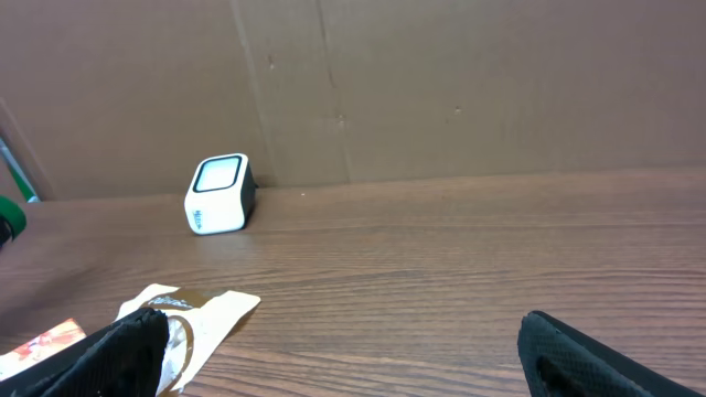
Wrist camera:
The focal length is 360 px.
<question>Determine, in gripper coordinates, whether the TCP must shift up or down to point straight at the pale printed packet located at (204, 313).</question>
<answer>In the gripper's own frame, the vertical direction toward the pale printed packet located at (204, 313) is down.</answer>
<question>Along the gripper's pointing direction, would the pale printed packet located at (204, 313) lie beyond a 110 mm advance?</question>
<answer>Yep</answer>
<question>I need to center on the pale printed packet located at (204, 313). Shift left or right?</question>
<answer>For the pale printed packet located at (204, 313), it's left.</answer>
